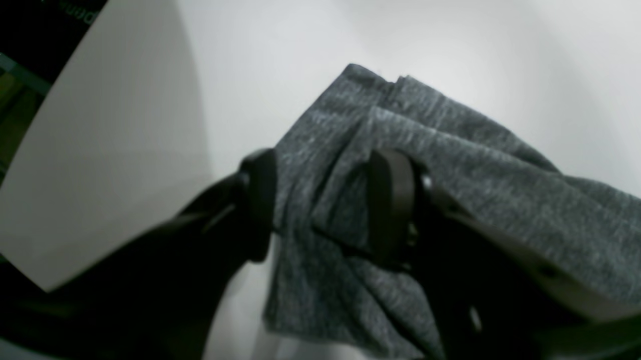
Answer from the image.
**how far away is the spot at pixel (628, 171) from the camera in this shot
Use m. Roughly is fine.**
0.15 meters.

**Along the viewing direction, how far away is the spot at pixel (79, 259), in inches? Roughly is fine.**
6 inches.

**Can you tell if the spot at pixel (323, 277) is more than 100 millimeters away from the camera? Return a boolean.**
True

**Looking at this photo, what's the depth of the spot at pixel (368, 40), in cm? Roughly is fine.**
16 centimeters.

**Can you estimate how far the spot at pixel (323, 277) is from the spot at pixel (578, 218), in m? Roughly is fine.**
0.13 meters.

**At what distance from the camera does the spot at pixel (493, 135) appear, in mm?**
147 millimeters.

